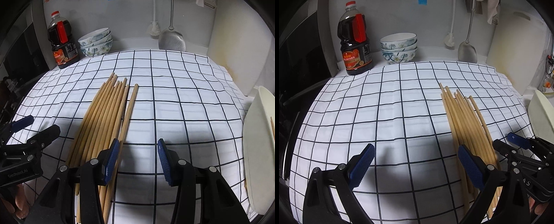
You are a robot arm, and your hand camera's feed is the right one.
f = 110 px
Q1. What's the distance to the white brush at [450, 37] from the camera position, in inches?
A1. 12.6 in

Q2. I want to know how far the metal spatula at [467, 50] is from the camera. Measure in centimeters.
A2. 29.8 cm

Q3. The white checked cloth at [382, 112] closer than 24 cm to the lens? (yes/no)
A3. Yes

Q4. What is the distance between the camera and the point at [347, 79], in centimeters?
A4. 26.0 cm

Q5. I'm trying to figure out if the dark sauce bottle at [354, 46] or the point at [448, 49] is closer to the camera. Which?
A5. The dark sauce bottle at [354, 46]

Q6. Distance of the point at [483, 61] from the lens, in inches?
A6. 16.6 in

